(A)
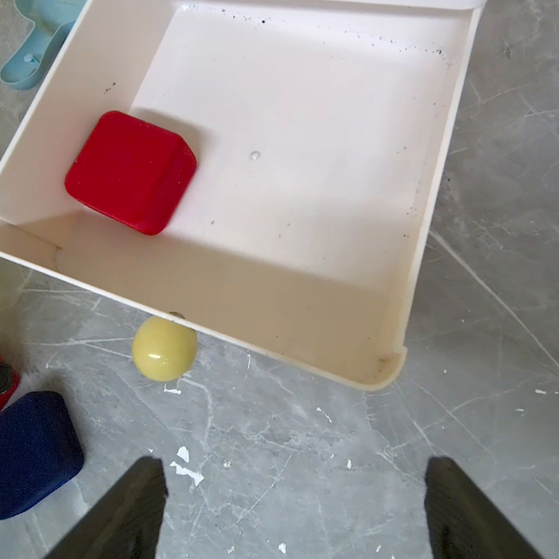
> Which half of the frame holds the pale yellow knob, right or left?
left
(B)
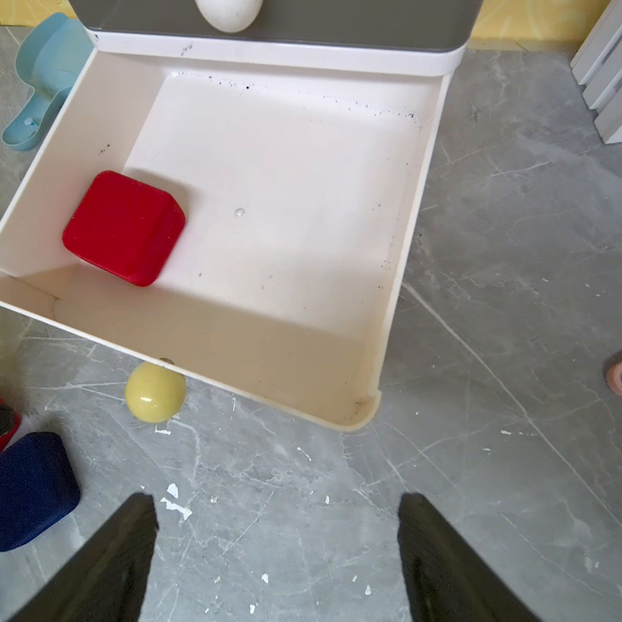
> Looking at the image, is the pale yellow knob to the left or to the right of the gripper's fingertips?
left
